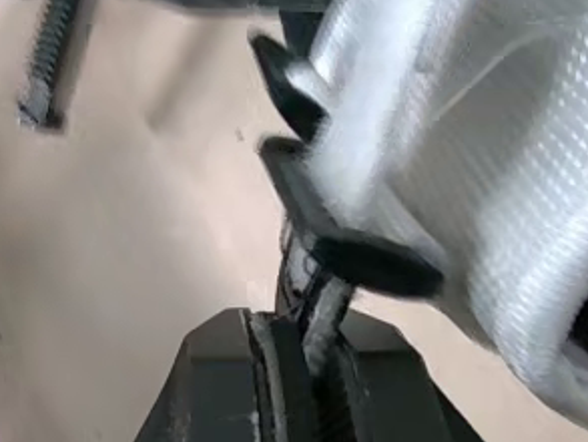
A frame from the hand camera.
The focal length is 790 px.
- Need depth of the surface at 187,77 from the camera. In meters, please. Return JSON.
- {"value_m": 0.239}
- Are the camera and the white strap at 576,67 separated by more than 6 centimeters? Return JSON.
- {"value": true}
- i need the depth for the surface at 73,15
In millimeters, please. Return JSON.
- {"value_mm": 206}
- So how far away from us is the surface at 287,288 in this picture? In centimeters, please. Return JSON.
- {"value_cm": 8.6}
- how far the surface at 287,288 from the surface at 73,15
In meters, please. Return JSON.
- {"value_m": 0.147}
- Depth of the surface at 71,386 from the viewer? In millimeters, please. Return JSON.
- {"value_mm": 232}
